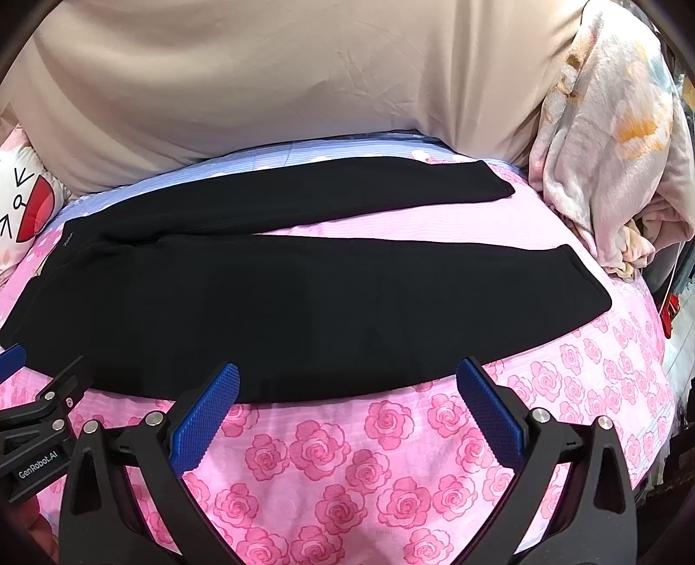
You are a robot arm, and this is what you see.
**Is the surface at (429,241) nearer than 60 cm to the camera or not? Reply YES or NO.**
YES

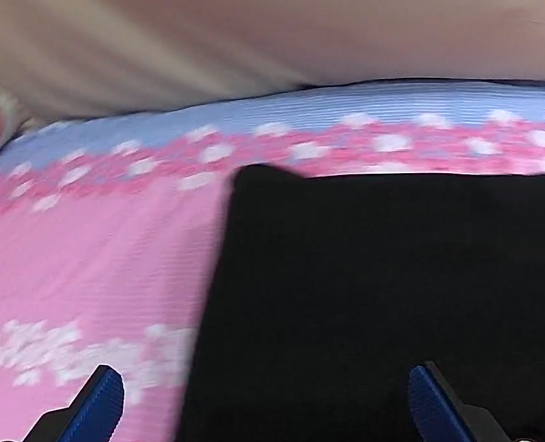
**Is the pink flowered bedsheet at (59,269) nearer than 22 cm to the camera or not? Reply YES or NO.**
NO

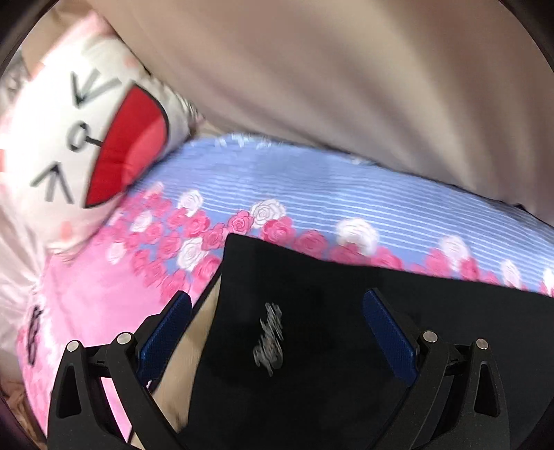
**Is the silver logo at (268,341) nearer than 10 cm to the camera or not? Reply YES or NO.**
NO

